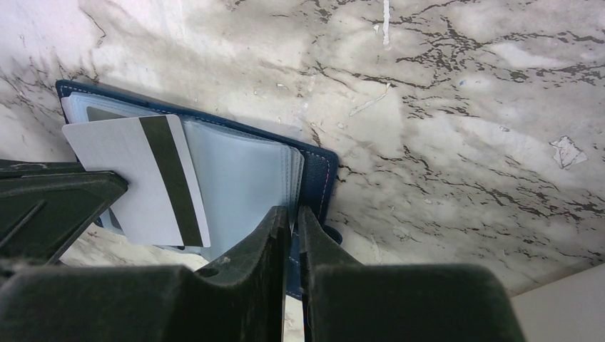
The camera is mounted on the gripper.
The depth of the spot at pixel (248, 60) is 0.132m.
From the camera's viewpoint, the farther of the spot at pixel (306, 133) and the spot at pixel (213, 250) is the spot at pixel (213, 250).
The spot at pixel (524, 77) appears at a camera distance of 0.099m.
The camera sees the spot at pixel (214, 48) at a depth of 0.136m.
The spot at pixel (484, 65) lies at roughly 0.102m from the camera.
